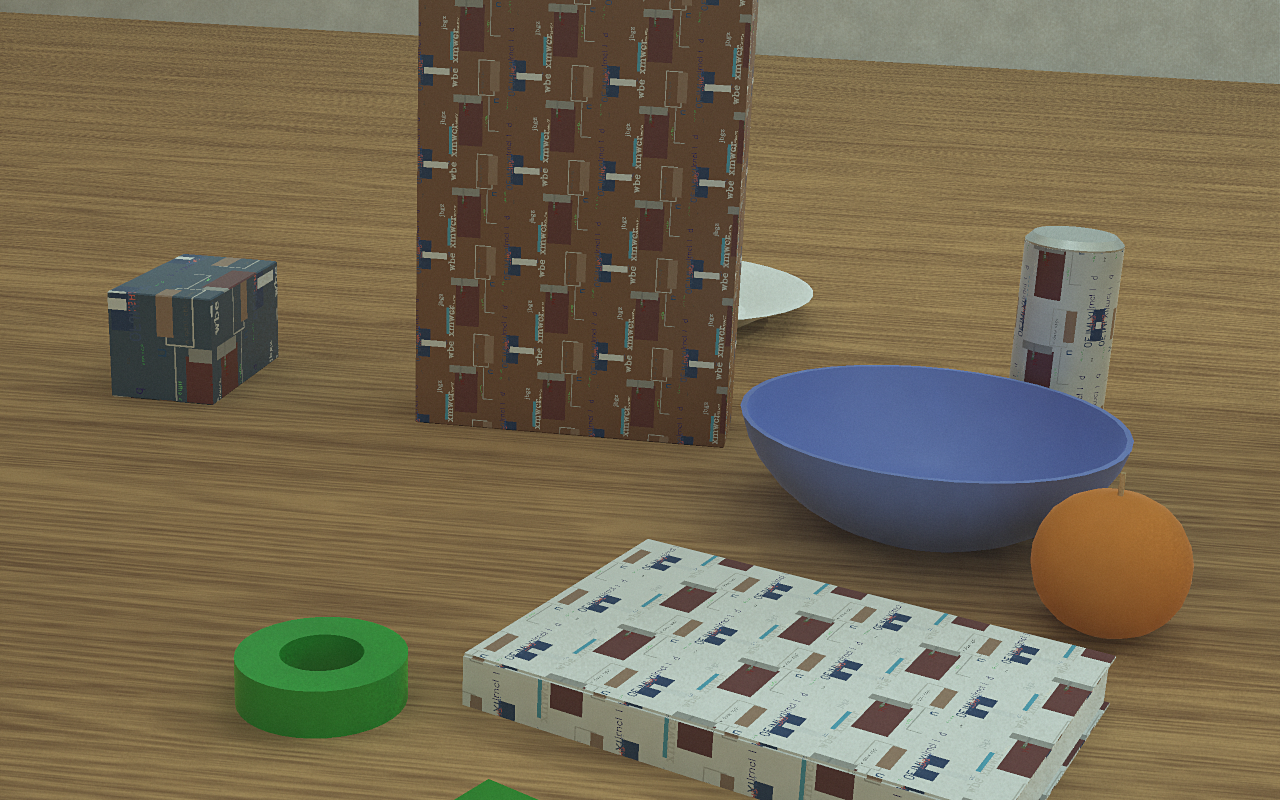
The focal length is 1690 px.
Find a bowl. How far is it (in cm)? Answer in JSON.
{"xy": [931, 443], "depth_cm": 92.5}
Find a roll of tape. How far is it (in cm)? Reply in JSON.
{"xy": [321, 694], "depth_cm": 61.2}
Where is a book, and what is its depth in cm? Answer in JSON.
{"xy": [790, 684], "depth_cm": 62.9}
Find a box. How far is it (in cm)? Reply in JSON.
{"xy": [193, 328], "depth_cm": 98.0}
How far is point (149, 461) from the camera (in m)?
0.894
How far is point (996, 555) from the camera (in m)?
0.822
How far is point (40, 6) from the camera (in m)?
3.434
